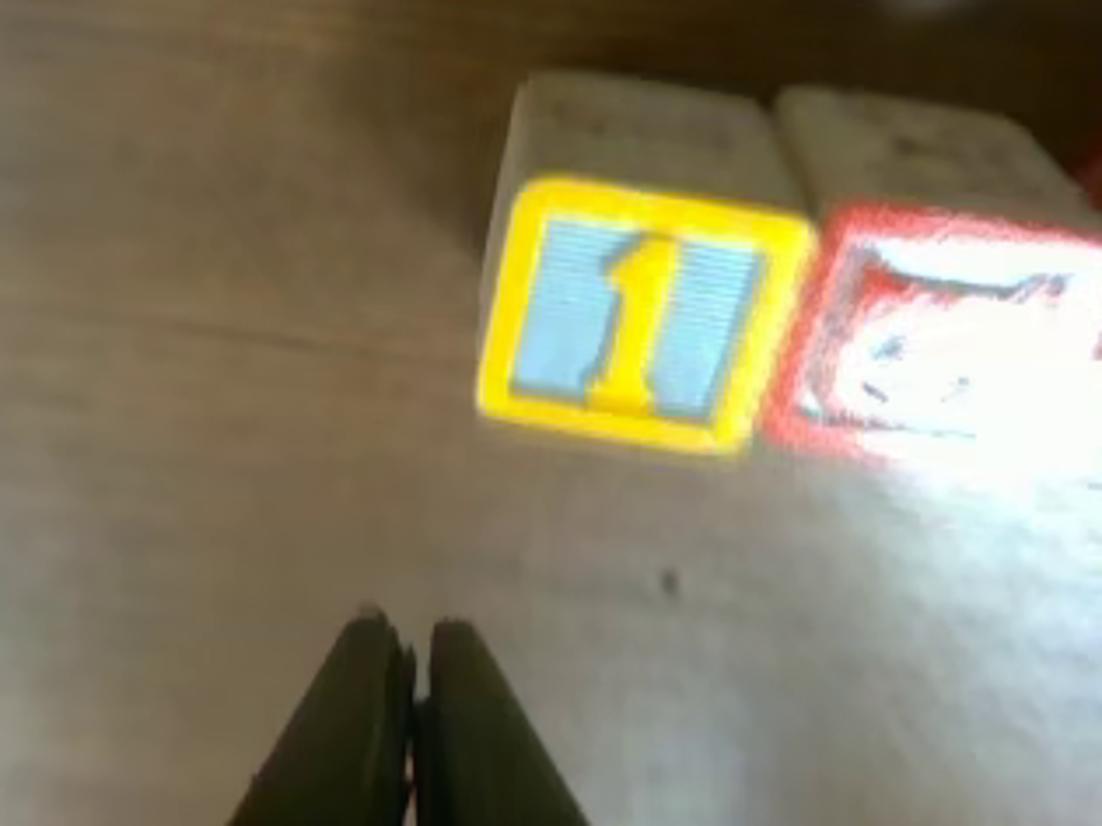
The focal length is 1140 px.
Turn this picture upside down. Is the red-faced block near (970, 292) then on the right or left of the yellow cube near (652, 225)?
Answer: left
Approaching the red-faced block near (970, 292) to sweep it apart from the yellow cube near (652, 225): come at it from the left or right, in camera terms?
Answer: left
